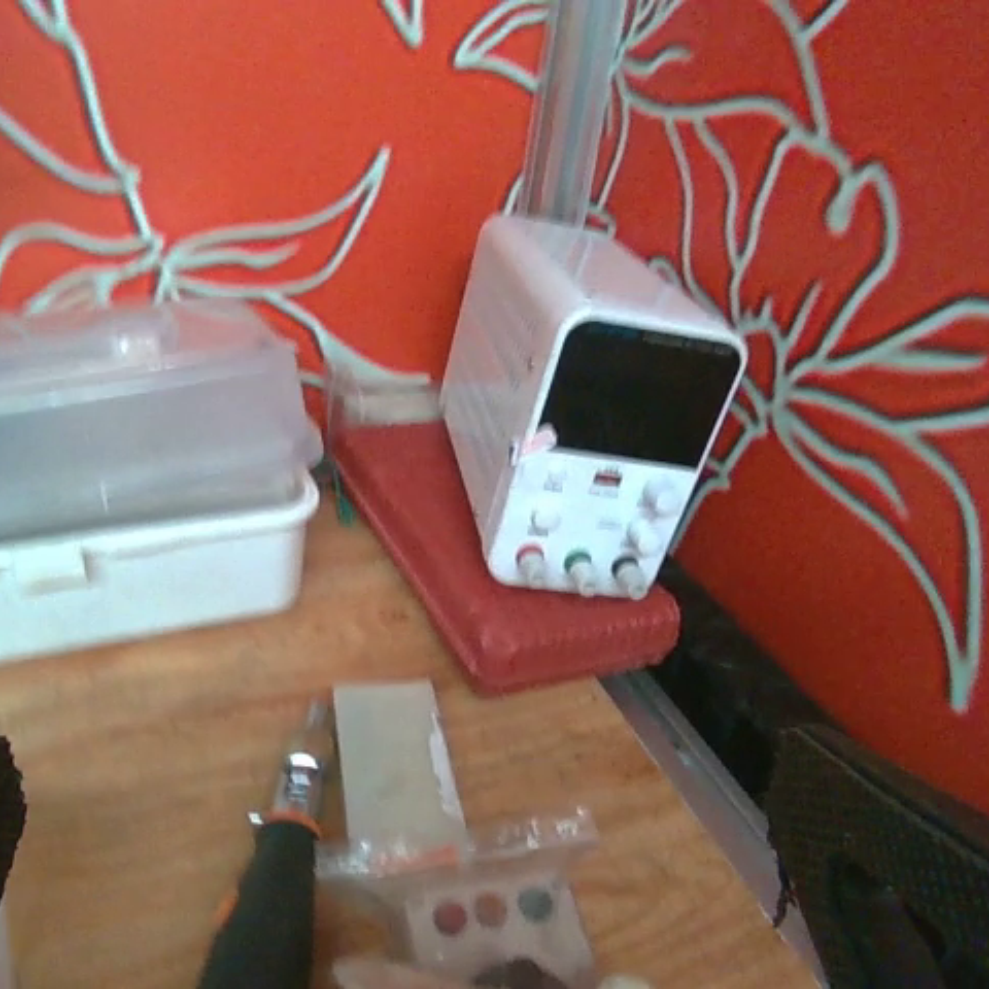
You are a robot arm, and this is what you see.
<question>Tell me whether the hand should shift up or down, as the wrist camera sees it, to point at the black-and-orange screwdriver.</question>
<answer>down</answer>
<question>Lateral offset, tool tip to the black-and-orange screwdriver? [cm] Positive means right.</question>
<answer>-4.3</answer>
